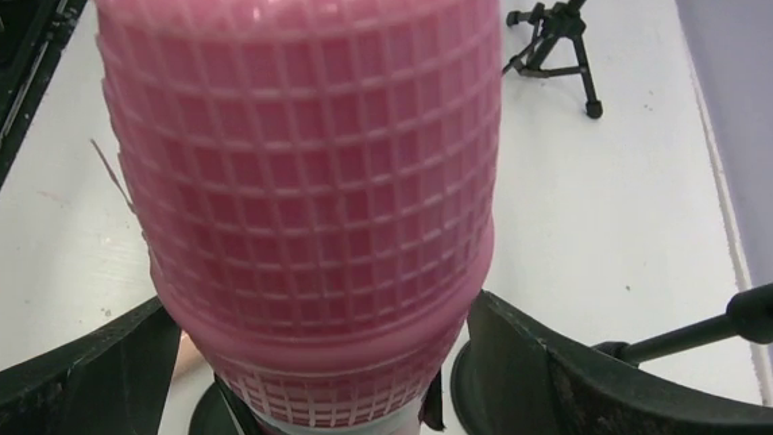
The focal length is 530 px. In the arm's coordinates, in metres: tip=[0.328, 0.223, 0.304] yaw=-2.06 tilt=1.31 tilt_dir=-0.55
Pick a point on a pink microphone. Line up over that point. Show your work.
Pink microphone: pixel (301, 57)
Where the gripper would land: (323, 306)
Error right in the image ≈ -0.017 m
Error up in the image ≈ -0.002 m
Image right, in the arm's axes = (cos(yaw), sin(yaw)) = (cos(-2.06), sin(-2.06)) = (-0.470, -0.883)
Image up, in the arm's axes = (-sin(yaw), cos(yaw)) = (0.883, -0.470)
Move = error right * image right + error up * image up = -0.017 * (-0.470, -0.883) + (-0.002) * (0.883, -0.470) = (0.006, 0.016) m
New position = tip + move = (0.328, 0.223) + (0.006, 0.016) = (0.334, 0.239) m
Distance to move = sqrt(0.006^2 + 0.016^2) = 0.017 m
Already lined up (within 0.02 m)? 0.017 < 0.02, so yes
